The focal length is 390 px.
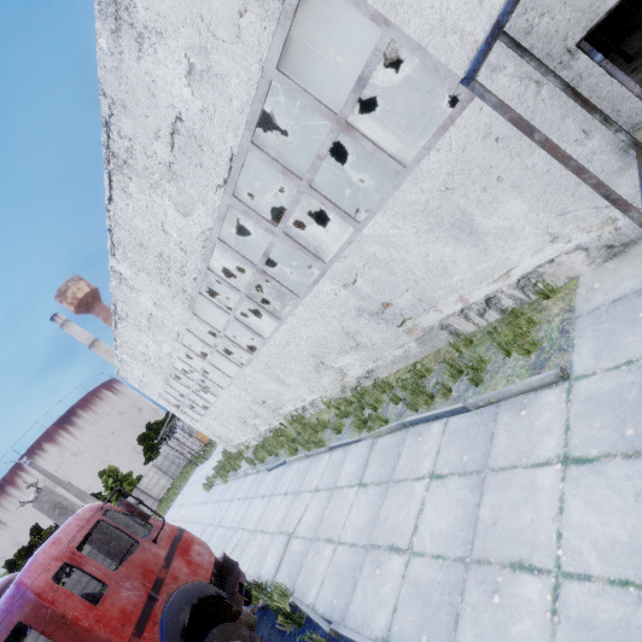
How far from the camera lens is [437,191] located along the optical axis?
5.42m

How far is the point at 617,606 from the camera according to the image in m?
2.88

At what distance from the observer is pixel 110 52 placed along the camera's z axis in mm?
5994

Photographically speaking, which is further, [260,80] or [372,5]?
[260,80]

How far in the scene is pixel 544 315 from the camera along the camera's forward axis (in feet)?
18.4

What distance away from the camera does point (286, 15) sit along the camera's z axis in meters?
4.60

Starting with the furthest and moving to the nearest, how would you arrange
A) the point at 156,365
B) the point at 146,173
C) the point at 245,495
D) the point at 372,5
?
the point at 156,365
the point at 245,495
the point at 146,173
the point at 372,5

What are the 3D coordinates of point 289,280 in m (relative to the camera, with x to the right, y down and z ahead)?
(-1.62, -2.04, 19.06)

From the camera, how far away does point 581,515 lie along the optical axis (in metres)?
3.47

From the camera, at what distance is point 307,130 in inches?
768

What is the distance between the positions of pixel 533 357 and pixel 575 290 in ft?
3.64

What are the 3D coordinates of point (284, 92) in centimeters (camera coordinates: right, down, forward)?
(-124, -759, 1248)

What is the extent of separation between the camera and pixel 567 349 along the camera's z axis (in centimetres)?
481

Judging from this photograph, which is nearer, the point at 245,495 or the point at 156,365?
the point at 245,495

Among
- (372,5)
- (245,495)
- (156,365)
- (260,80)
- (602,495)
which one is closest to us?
(602,495)

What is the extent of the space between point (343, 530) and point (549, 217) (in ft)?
18.8

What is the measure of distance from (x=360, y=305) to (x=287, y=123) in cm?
1093

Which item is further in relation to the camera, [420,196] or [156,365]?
[156,365]

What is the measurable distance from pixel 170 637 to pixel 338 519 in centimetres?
316

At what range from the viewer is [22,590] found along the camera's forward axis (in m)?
4.25

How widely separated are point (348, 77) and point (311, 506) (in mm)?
20562

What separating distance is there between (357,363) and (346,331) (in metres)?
1.17

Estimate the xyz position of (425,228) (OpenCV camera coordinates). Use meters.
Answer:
(1.59, -1.43, 5.95)
